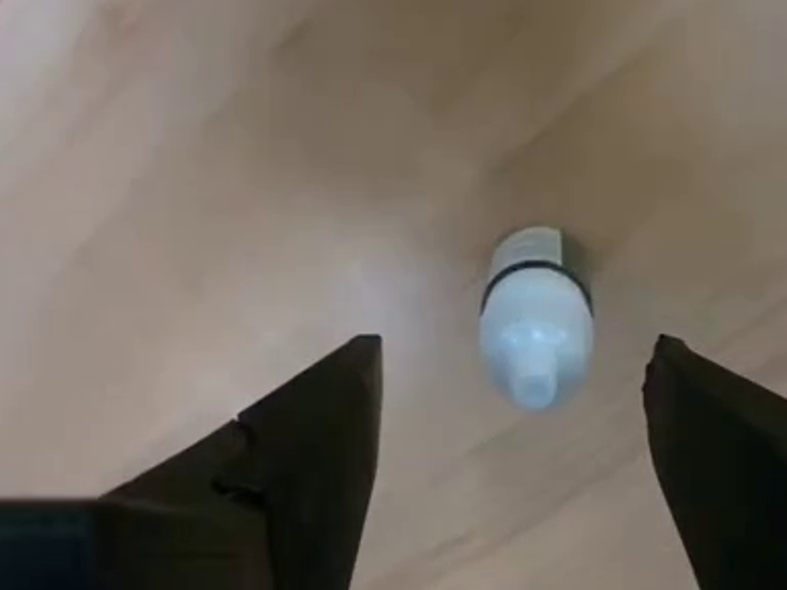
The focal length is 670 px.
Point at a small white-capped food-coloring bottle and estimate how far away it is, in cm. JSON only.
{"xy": [533, 314], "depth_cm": 9.6}
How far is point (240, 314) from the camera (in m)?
0.145
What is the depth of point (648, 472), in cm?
14.5
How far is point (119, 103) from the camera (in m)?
0.133
